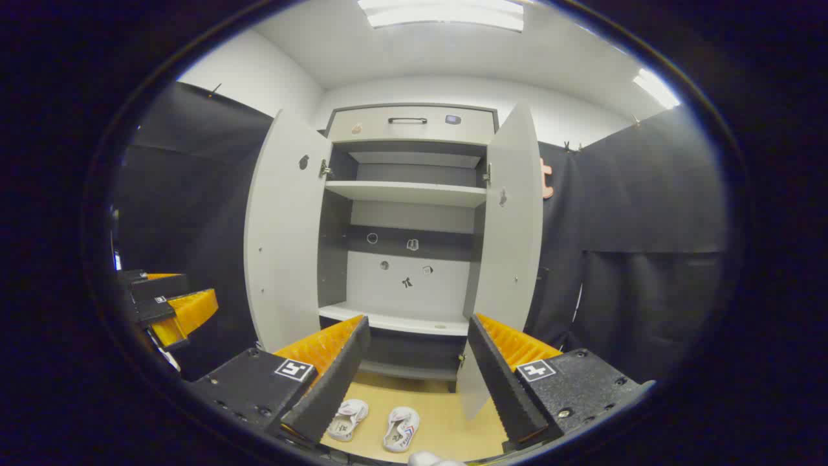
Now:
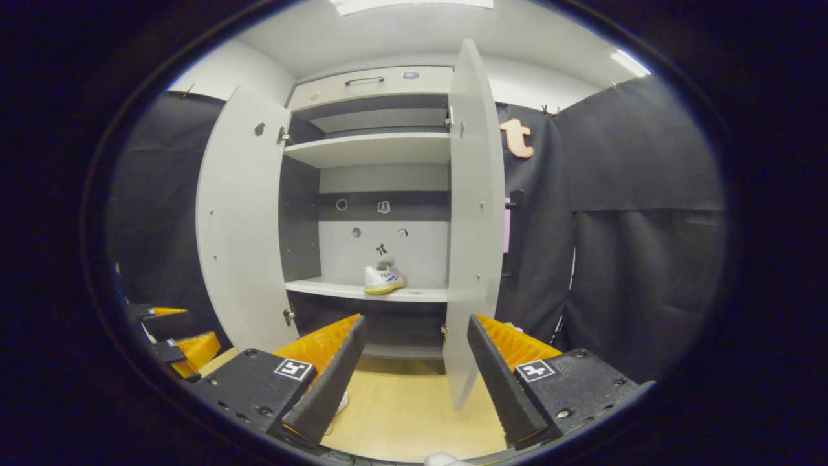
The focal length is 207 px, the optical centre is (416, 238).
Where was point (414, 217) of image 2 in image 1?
[441, 256]
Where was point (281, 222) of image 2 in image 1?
[319, 254]
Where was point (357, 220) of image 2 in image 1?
[386, 254]
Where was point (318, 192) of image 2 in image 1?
[349, 223]
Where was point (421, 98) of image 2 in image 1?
[461, 146]
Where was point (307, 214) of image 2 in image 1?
[338, 244]
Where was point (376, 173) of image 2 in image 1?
[409, 210]
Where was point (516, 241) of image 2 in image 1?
hidden
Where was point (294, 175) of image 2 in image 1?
[331, 208]
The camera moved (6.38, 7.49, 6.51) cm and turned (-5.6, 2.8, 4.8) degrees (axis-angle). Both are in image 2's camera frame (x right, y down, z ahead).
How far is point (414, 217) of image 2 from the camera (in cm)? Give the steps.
Same point in image 1: (441, 256)
Lens distortion: small
Without the rotation = (441, 256) rotated by (5.6, -2.8, -4.8) degrees = (431, 234)
Shift in x = 431 - 414 = 17 px
Pixels from centre = 431 - 416 = 15 px
Depth = (focal length * move right - pixels from centre * move ahead) / shift = (207 * 6.38 - 15 * 6.51) / 17 = (1320.66 - 97.65) / 17 = 1223.01 / 17 = 71.9 cm
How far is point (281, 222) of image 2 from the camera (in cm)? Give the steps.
Same point in image 1: (319, 254)
Lens distortion: too large to triangulate
Depth by eye ≈ 49.3 cm
